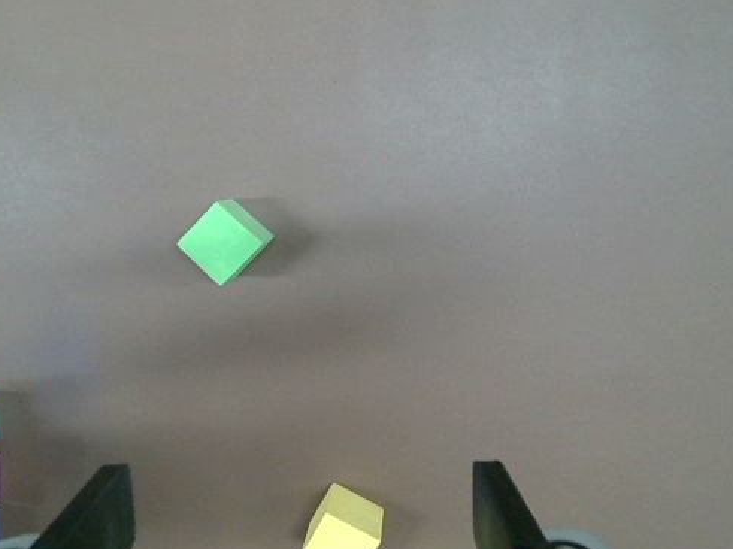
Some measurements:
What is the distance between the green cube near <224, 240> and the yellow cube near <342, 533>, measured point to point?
322 mm
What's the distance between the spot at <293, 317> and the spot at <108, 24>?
355 mm
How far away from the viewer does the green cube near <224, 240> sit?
536 mm
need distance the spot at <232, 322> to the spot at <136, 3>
341 mm
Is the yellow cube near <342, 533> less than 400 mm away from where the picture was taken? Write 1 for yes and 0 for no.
0
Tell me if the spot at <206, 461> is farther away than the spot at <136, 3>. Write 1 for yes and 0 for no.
1
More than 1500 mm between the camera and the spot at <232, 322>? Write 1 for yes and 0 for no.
0
